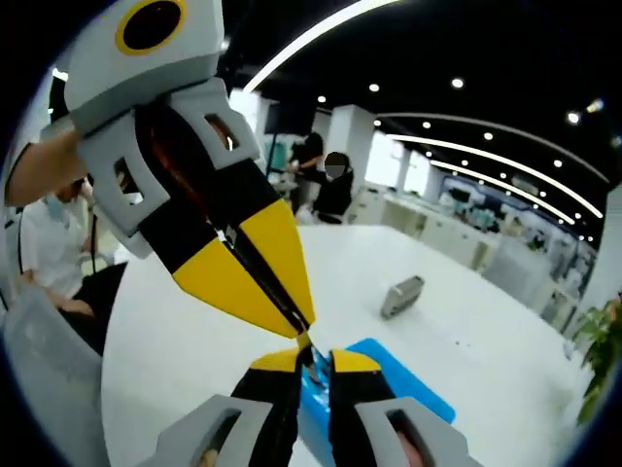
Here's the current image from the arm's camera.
Could you tell me how far apart the spot at column 419, row 129 and the spot at column 475, row 210 really are in m? No need to be exact. Answer in a sentence.
Between the spot at column 419, row 129 and the spot at column 475, row 210, the distance is 2.2 metres.
Work out how far the spot at column 419, row 129 is from the camera's viewpoint. Use m. No need to be exact. Answer in a sentence.
The estimated depth of the spot at column 419, row 129 from the camera is 3.6 metres.
Tell me if the spot at column 290, row 197 is farther away than the spot at column 427, row 130. Yes or no?
no
Which one is closer to the lens, the spot at column 320, row 299 or the spot at column 436, row 192, in this image? Answer in a sentence.
In the depth comparison of the spot at column 320, row 299 and the spot at column 436, row 192, the closer one is the spot at column 320, row 299.
